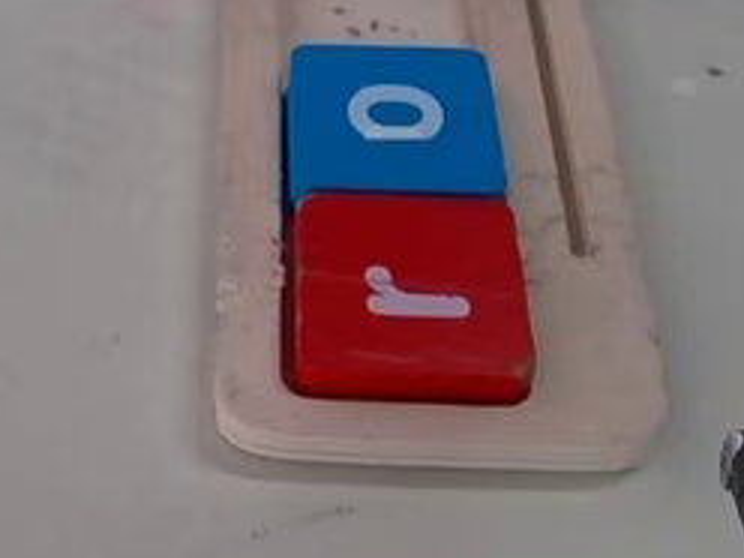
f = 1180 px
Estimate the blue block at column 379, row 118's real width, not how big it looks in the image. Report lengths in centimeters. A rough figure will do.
3 centimeters
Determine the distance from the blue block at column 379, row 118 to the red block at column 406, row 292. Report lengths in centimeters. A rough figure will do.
3 centimeters
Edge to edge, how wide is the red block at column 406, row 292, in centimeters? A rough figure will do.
3 centimeters
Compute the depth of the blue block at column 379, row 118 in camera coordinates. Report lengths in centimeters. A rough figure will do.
17 centimeters
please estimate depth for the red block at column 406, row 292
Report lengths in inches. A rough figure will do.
6 inches
